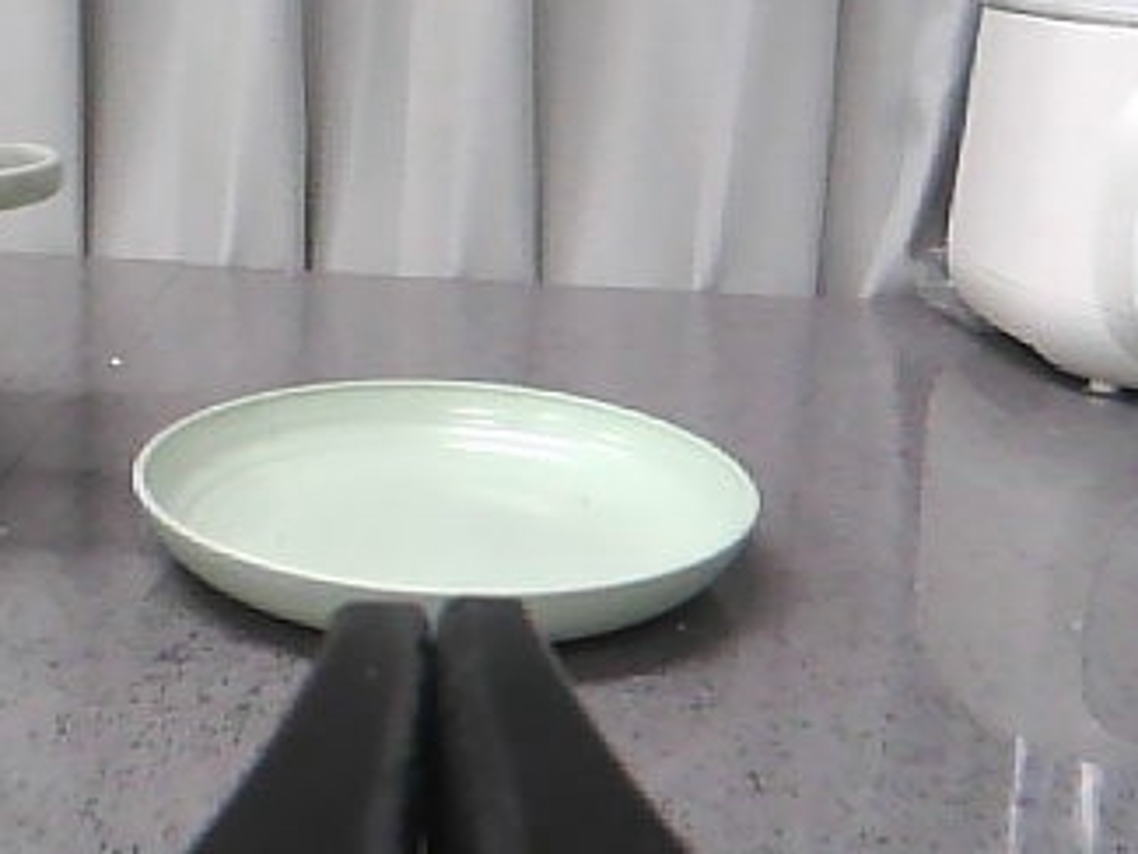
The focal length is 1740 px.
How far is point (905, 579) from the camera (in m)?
0.557
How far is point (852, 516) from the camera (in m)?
0.611
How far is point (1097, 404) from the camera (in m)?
0.762
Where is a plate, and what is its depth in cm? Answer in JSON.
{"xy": [309, 498], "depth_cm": 57.3}
